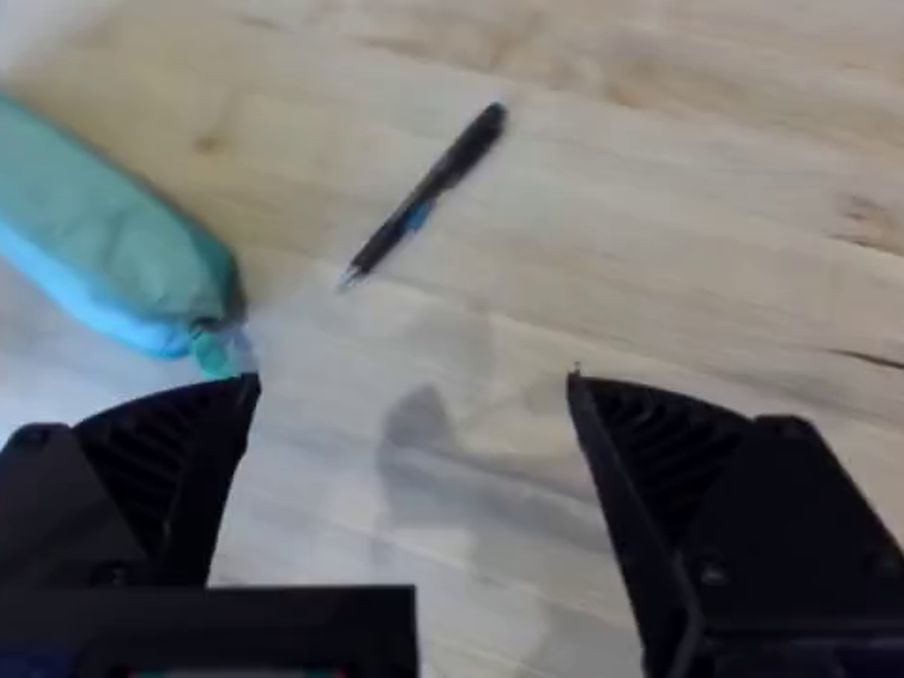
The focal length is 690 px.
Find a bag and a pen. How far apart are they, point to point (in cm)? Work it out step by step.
Bag: pixel (51, 217), depth ≈ 35.7 cm
Pen: pixel (424, 193), depth ≈ 40.7 cm
Difference across the image ≈ 19.6 cm
Depth difference = 40.7 − 35.7 = 5.0 cm
Distance = √(difference across the image² + depth difference²) = √(19.6² + 5.0²) = 20.2 cm
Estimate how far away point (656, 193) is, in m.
0.394
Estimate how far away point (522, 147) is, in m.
0.408
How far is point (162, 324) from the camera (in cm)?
35.3
